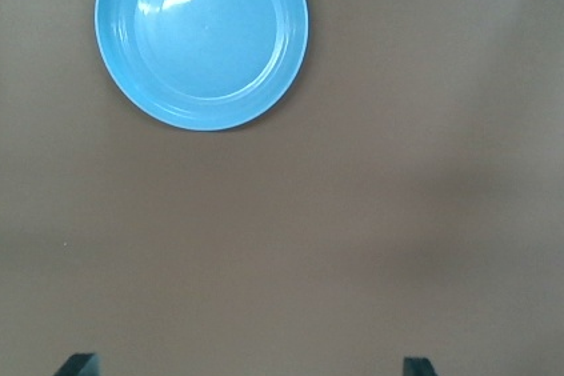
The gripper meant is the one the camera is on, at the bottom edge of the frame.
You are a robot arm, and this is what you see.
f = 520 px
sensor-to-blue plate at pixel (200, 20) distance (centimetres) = 49.9
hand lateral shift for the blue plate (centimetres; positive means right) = -7.2
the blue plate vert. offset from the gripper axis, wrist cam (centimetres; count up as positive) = 17.6
